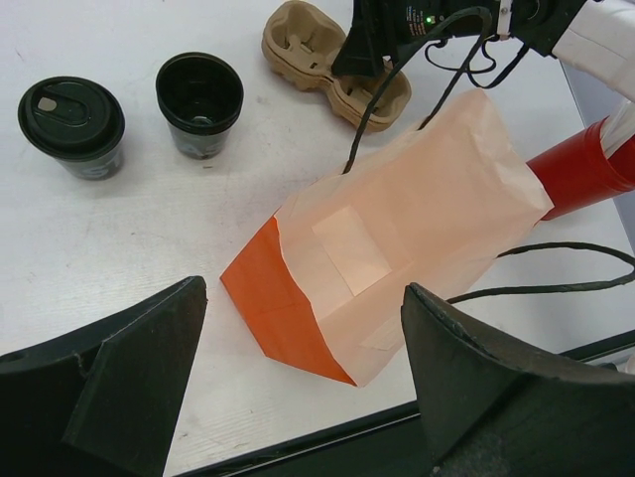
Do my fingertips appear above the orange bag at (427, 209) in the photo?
No.
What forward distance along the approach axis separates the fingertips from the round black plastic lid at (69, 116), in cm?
~24.0 centimeters.
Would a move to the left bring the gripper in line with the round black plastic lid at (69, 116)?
Yes.
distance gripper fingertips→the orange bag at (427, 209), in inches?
~11.5 inches.
